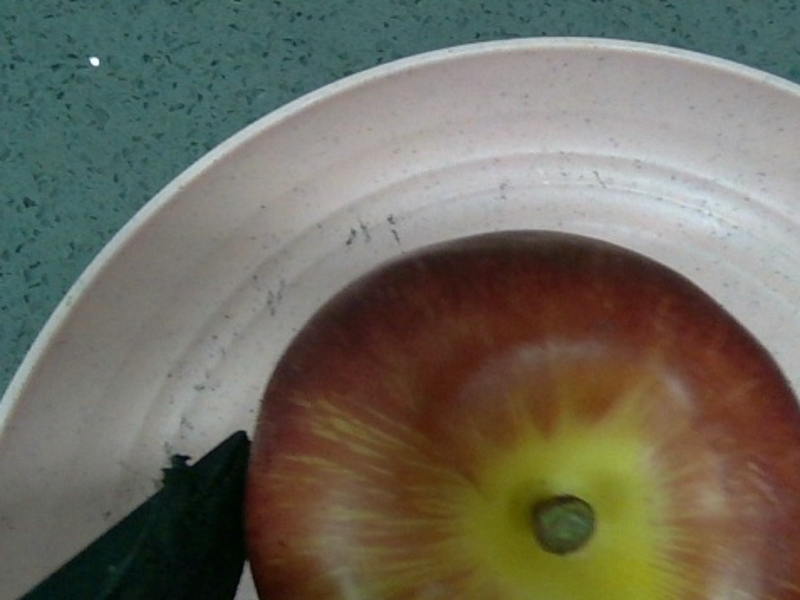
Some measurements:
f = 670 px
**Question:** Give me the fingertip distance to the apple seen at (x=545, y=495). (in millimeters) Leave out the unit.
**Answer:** 32

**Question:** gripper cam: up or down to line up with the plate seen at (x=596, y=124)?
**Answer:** up

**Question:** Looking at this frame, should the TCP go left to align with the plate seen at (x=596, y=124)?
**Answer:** Nope.

